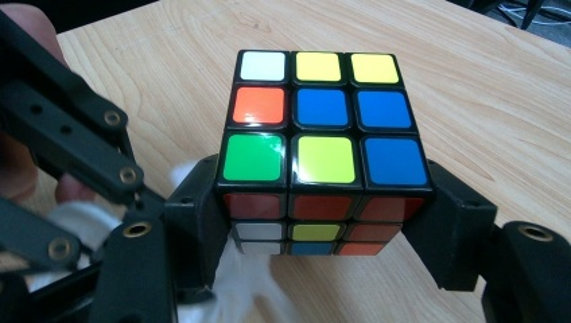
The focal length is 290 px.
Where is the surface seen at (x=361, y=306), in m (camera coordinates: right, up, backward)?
(0.039, -0.074, -0.149)

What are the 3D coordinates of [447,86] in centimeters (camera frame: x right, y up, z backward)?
(13.9, 6.4, -24.9)

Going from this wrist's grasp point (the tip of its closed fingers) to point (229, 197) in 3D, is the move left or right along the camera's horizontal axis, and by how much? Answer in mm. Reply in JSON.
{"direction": "left", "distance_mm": 22}

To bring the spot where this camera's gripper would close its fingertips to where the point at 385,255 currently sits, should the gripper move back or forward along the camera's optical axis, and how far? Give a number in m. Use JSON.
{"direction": "forward", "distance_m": 0.052}

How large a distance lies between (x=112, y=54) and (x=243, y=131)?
307mm

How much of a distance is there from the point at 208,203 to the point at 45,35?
4.84 inches

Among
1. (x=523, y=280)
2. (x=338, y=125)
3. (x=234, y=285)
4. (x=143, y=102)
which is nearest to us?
(x=523, y=280)

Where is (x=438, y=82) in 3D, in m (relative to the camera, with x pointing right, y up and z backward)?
(0.133, 0.068, -0.252)

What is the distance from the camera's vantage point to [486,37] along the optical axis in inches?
11.48

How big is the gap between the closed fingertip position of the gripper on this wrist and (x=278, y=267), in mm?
74

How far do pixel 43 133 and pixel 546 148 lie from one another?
28.1cm

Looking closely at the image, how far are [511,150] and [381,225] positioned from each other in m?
0.183

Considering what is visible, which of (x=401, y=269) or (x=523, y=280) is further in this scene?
(x=401, y=269)

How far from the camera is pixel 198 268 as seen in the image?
2.52 inches

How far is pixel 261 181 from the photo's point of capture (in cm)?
6.5

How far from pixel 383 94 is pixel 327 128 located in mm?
20

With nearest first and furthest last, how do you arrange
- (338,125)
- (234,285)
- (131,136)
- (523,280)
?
(523,280) < (338,125) < (234,285) < (131,136)

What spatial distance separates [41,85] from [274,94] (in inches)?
3.16

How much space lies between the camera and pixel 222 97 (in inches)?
10.00

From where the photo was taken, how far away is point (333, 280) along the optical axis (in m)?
0.158

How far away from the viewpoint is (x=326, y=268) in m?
0.161

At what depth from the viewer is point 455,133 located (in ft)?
0.708

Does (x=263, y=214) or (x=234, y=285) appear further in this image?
(x=234, y=285)

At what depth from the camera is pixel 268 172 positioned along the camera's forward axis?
0.218ft

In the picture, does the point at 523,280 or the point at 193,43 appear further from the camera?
the point at 193,43

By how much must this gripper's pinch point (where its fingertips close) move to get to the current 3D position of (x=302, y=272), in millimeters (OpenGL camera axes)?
(1, -55, -49)

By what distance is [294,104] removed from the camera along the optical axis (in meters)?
0.078
